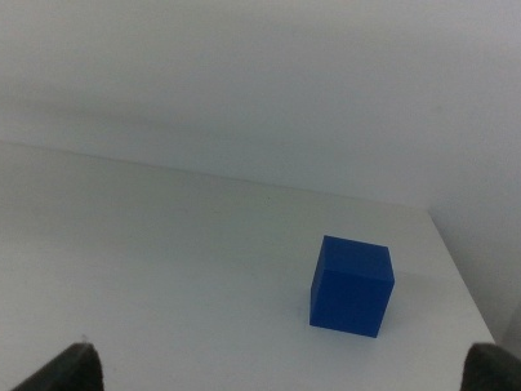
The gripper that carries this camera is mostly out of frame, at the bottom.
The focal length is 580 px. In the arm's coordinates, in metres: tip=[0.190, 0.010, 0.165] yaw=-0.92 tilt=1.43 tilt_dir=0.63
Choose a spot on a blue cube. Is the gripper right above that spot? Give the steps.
Blue cube: at (352, 283)
Going straight down, the gripper lands: below the picture
Error right in the picture ≈ 0.084 m
Error up in the picture ≈ 0.243 m
Picture right, in the arm's axes = (cos(yaw), sin(yaw)) = (cos(-0.92), sin(-0.92)) = (0.606, -0.796)
Picture up, in the arm's axes = (-sin(yaw), cos(yaw)) = (0.796, 0.606)
Move = error right × picture right + error up × picture up = 0.084 × (0.606, -0.796) + 0.243 × (0.796, 0.606) = (0.244, 0.080) m
Target = tip + move = (0.190, 0.010) + (0.244, 0.080) = (0.434, 0.090) m
Distance to move = √(0.244² + 0.080²) = 0.257 m
Lined up (within 0.02 m)? 0.257 ≥ 0.02, so no
